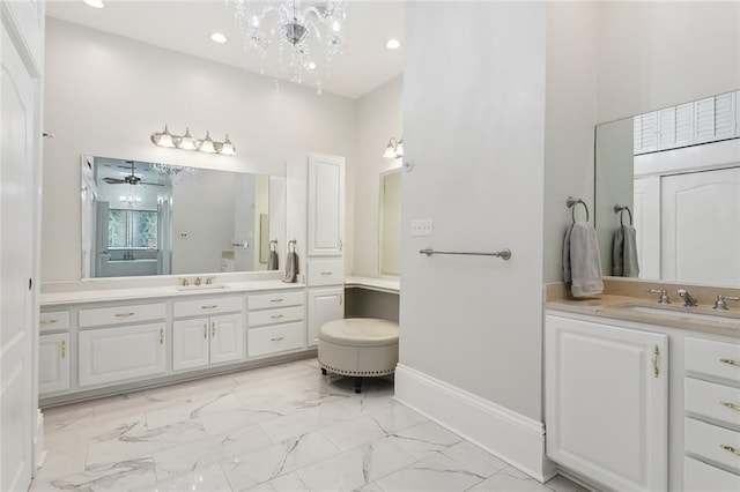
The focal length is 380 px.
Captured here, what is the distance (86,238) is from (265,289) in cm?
152

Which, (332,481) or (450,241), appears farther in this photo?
(450,241)

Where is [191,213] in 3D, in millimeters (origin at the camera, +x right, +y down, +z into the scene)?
(-1741, -321, 3658)

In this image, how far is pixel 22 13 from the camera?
4.87 ft

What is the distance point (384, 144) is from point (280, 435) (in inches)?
121

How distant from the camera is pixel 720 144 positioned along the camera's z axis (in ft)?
5.84

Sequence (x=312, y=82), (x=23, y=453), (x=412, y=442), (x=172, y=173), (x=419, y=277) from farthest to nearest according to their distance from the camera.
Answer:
(x=312, y=82), (x=172, y=173), (x=419, y=277), (x=412, y=442), (x=23, y=453)

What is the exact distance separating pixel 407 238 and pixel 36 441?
7.84ft

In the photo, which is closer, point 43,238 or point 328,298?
point 43,238

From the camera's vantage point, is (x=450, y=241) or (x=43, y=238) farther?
(x=43, y=238)

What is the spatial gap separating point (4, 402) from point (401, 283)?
216 cm

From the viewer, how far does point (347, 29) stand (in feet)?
10.3

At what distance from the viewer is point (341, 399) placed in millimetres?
2844

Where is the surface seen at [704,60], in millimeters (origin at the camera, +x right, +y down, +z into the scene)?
(1600, -887, 1794)

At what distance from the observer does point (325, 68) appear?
152 inches

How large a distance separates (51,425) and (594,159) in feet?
12.3

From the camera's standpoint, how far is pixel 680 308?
5.57 ft

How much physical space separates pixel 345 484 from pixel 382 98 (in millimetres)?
3747

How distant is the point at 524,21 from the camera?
2.01m

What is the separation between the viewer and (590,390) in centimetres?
171

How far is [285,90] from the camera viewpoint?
4.15 m

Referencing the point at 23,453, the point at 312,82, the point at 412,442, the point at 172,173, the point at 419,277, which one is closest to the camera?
the point at 23,453

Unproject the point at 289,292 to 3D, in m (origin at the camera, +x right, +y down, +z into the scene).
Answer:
(-0.78, 0.46, 3.66)
